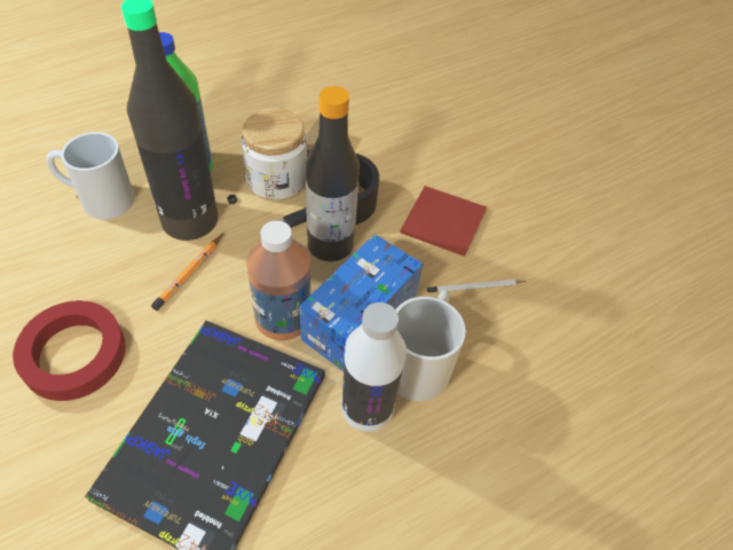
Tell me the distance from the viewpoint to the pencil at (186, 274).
Close to 74.6 cm.
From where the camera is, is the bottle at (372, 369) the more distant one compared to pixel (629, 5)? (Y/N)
N.
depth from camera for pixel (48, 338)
Roughly 68.8 cm from the viewpoint.
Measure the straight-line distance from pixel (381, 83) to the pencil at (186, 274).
They're about 47.4 cm apart.
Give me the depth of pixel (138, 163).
Somewhere near 86.8 cm.
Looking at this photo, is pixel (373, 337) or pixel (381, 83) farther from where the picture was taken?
Farther: pixel (381, 83)
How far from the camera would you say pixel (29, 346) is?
Roughly 65.7 cm.
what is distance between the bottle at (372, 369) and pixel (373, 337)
3.9 cm or so.
